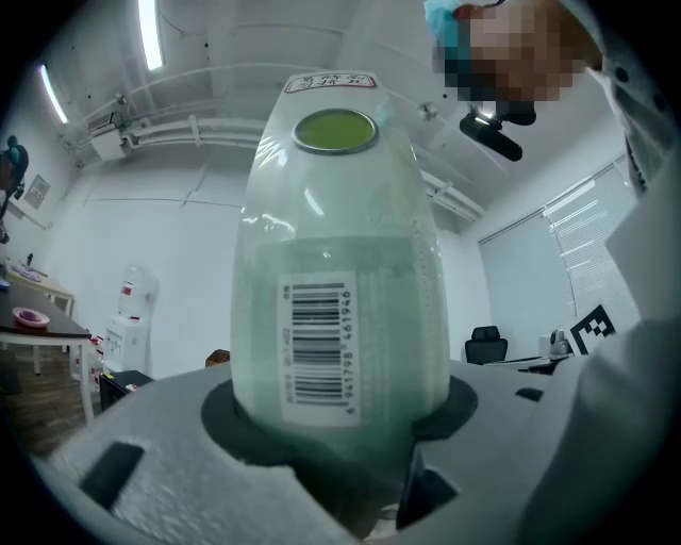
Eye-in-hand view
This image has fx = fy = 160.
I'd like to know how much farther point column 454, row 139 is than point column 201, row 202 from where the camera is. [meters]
0.54
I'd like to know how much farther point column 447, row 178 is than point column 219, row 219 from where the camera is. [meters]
0.97
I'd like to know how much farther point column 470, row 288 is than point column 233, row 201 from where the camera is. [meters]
0.60
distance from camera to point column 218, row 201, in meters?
1.37
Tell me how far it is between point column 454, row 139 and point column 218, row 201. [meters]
3.49
